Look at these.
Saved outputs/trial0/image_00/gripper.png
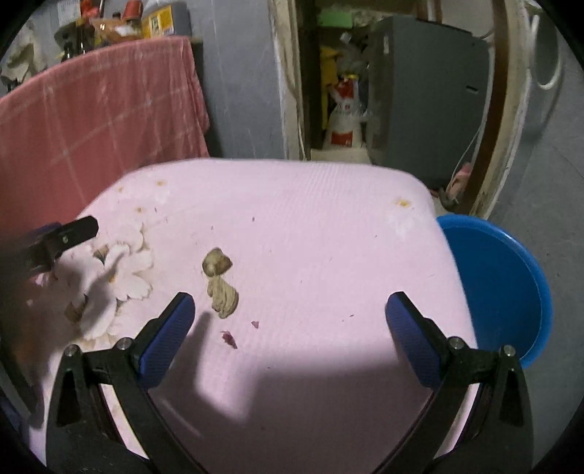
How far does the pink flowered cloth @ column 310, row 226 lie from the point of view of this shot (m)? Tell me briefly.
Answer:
Estimated at 0.169 meters.
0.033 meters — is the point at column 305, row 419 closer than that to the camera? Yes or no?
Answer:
No.
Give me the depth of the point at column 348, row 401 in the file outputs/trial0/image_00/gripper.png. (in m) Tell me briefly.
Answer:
Maybe 0.079 meters.
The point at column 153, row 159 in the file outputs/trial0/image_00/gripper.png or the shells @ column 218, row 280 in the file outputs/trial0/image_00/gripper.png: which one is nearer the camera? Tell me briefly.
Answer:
The shells @ column 218, row 280 in the file outputs/trial0/image_00/gripper.png is the nearer one.
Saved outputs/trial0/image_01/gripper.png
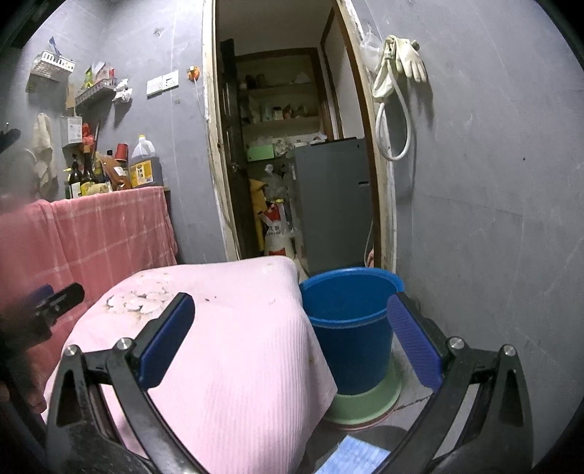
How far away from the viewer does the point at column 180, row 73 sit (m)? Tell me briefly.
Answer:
It's 0.741 meters away.
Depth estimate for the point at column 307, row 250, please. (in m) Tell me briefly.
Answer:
The camera is 1.342 meters from the point at column 307, row 250.
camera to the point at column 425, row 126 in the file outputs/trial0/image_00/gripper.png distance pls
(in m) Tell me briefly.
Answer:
It's about 0.764 meters away.
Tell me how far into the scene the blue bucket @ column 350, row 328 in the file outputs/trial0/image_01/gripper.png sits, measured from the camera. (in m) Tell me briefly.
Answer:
Somewhere near 0.377 meters.
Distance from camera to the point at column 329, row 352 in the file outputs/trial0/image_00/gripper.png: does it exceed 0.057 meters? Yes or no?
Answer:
Yes.
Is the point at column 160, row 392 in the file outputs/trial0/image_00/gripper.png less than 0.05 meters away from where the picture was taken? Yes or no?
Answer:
No.
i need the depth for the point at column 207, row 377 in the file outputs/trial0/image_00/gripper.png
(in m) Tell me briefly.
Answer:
That's 0.091 meters.
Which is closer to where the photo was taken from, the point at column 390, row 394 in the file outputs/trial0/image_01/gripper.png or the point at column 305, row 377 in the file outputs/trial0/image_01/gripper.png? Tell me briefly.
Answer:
The point at column 305, row 377 in the file outputs/trial0/image_01/gripper.png, it seems.
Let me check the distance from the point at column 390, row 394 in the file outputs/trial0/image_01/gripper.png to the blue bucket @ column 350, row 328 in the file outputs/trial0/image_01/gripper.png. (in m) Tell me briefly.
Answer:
Approximately 0.319 meters.
